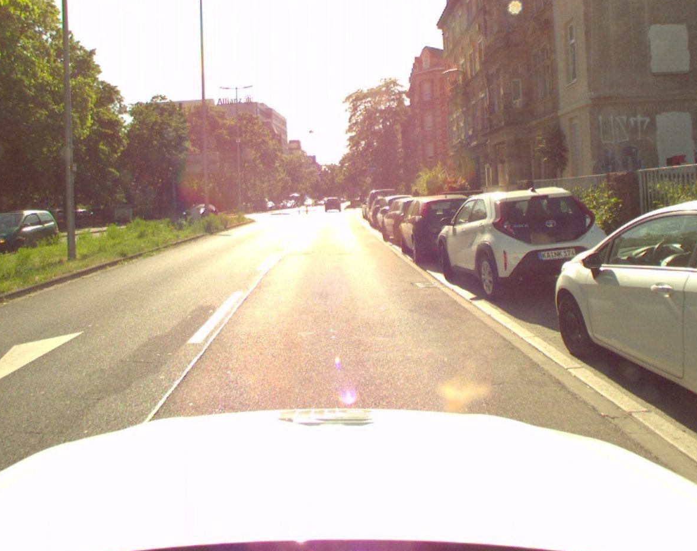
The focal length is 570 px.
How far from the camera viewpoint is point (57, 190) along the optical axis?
4319cm

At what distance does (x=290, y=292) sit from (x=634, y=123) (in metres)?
16.6

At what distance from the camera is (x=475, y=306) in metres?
8.26

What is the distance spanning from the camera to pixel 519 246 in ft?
26.4

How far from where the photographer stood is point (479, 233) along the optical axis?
28.5 ft

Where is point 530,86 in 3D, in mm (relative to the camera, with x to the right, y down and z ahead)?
(8633, -9002, 27138)

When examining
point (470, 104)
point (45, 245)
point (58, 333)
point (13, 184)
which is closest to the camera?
point (58, 333)

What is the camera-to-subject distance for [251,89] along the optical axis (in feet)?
122

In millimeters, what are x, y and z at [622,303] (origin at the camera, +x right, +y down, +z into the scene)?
(2082, 188, 4622)

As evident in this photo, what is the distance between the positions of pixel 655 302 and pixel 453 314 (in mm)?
3636

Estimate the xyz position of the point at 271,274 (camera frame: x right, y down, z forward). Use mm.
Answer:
(-1602, -54, 11616)

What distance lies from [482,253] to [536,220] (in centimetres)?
93

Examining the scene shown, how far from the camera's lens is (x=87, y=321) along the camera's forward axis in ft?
24.0

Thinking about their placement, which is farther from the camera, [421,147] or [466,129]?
[421,147]

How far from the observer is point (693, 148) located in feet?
67.6

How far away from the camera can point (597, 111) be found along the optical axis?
2043 centimetres

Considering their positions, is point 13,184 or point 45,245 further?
point 13,184

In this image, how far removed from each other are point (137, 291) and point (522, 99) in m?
23.2

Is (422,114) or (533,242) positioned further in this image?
(422,114)

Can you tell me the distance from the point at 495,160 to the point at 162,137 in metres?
38.6

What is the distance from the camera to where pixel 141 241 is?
17.2 metres

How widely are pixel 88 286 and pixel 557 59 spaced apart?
68.3ft

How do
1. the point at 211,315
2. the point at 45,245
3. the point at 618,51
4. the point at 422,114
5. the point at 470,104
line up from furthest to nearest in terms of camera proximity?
the point at 422,114 → the point at 470,104 → the point at 618,51 → the point at 45,245 → the point at 211,315
